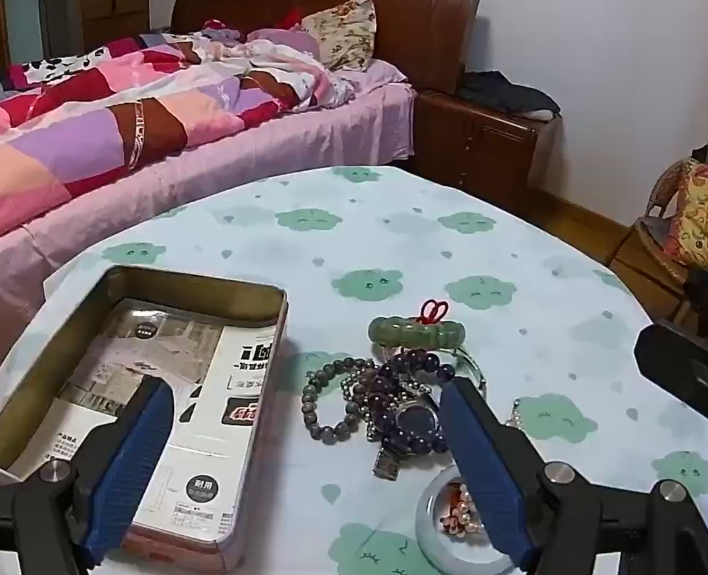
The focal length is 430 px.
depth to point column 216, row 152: 41 in
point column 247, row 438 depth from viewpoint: 10 in
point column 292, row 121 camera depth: 49 in
